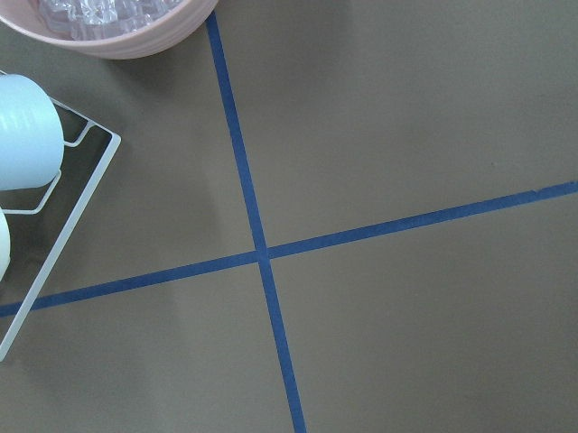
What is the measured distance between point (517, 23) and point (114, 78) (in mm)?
347

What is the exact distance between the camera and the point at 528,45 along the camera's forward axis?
0.35 meters

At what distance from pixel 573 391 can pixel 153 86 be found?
1.428 feet

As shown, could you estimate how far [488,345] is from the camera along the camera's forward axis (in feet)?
1.14

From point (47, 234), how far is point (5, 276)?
5.2 cm

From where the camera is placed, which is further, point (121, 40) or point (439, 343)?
point (439, 343)

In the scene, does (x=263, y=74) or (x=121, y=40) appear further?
(x=263, y=74)

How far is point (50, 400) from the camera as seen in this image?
361 mm

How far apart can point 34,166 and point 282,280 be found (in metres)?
0.20

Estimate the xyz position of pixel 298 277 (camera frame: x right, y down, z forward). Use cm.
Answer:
(0.8, 4.9, 35.5)

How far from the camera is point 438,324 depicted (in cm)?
34.9

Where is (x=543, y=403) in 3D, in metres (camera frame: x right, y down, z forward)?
(0.209, 0.152, 0.344)

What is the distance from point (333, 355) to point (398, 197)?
0.472 feet

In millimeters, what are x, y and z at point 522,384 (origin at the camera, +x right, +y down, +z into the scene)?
(192, 137, 345)

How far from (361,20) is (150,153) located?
21.3 centimetres

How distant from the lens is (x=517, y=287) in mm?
347

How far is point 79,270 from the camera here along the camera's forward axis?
362 millimetres

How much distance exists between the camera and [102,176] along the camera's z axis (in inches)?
14.28

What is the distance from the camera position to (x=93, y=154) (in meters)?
0.36

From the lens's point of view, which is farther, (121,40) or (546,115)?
(546,115)

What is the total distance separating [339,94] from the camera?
0.36m
